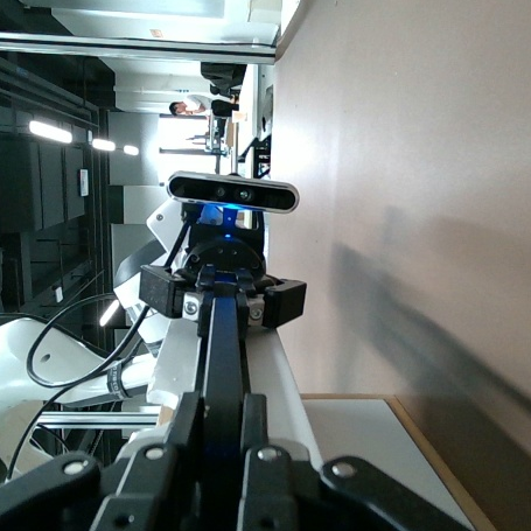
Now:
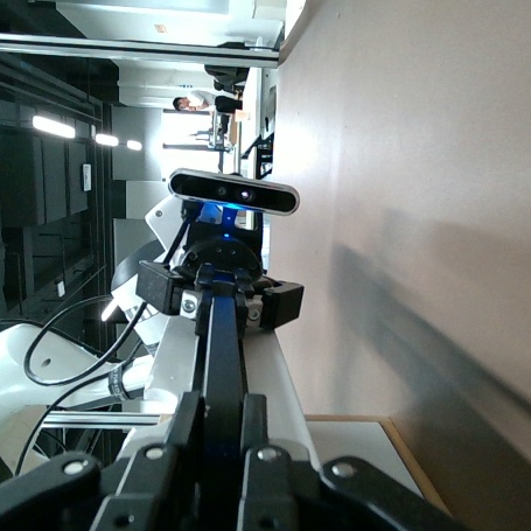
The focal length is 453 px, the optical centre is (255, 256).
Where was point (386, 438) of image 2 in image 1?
[391, 413]
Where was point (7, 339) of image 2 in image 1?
[7, 333]
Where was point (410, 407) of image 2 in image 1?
[414, 383]
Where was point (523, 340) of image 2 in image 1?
[528, 298]
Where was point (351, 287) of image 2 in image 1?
[352, 272]
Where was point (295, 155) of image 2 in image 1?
[294, 152]
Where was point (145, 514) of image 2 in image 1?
on the gripper
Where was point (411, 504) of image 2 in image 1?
on the gripper
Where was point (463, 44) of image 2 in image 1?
[462, 14]
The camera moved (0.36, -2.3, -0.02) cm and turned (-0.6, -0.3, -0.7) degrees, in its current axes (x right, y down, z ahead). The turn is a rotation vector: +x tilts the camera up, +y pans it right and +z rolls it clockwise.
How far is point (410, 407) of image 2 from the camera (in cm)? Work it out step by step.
In image 1: (414, 383)
Lens distortion: small
Corrected for the turn = (414, 383) rotated by (0.6, 0.3, 0.7) degrees = (415, 380)
Disparity in y = 380 - 407 = -27 px
Pixels from centre = 380 - 256 = 124 px
Depth = (focal length × move down - pixels from centre × move ahead) / disparity = (453 × (-2.3) - 124 × (-0.02)) / (-27) = (-1041.9 - (-2.48)) / (-27) = -1039.42 / (-27) = 38.5 cm
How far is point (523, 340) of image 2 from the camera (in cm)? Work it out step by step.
In image 1: (528, 298)
Lens distortion: small
Corrected for the turn = (528, 298) rotated by (0.6, 0.3, 0.7) degrees = (530, 297)
Disparity in y = 297 - 340 = -43 px
Pixels from centre = 297 - 256 = 41 px
Depth = (focal length × move down - pixels from centre × move ahead) / disparity = (453 × (-2.3) - 41 × (-0.02)) / (-43) = (-1041.9 - (-0.82)) / (-43) = -1041.08 / (-43) = 24.2 cm
